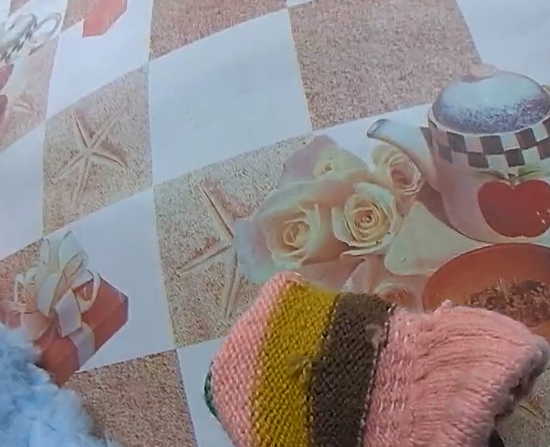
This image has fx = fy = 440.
Query: Which is the far one, the spot at (210, 32) or the spot at (357, 253)?
Result: My answer is the spot at (210, 32).
Query: Camera-to-spot at (455, 250) range?
Result: Its depth is about 0.132m.
Query: what is distance between the spot at (354, 268) and the spot at (357, 253)
Result: Approximately 0.005m.
Query: What's the depth to the spot at (354, 268)?
Result: The spot at (354, 268) sits about 0.141m away.
Query: Please report the distance between the lens and the spot at (105, 395).
Result: It's about 0.161m away.
